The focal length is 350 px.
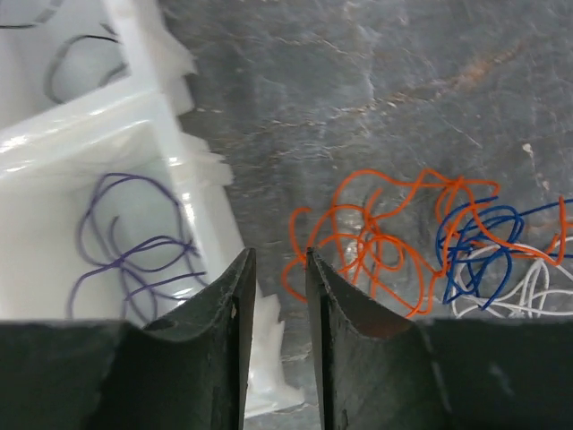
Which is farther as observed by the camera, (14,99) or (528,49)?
(14,99)

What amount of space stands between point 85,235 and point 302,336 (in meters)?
0.160

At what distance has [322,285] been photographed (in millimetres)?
103

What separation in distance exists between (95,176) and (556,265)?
0.953ft

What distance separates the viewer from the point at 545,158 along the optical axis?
20.8cm

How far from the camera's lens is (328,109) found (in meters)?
0.216

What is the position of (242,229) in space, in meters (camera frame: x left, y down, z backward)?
(0.028, 0.009, -0.229)

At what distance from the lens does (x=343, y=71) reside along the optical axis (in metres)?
0.212

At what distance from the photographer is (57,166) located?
0.167 meters

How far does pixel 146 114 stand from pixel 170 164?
2.4 cm

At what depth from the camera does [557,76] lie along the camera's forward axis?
0.662 ft

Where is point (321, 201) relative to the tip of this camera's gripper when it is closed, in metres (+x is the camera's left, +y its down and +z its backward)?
(-0.026, -0.027, -0.073)

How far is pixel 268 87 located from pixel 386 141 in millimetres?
80

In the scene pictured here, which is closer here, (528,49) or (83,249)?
(528,49)

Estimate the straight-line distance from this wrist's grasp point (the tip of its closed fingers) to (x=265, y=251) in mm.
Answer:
81

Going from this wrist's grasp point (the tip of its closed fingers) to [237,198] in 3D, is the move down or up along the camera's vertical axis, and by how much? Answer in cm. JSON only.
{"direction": "up", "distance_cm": 2.9}

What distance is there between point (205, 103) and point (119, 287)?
135 mm

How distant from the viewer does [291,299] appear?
23.2 centimetres

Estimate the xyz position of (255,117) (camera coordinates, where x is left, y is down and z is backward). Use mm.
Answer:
(18, -61, -220)

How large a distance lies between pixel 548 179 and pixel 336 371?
211 mm

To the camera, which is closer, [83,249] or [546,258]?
[546,258]

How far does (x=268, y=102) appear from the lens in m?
0.218

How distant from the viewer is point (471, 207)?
0.212 metres

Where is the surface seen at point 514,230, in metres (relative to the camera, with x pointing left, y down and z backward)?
(-0.140, 0.009, -0.212)

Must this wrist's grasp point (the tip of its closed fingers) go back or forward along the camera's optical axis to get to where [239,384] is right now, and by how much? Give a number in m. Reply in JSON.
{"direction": "back", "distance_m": 0.058}
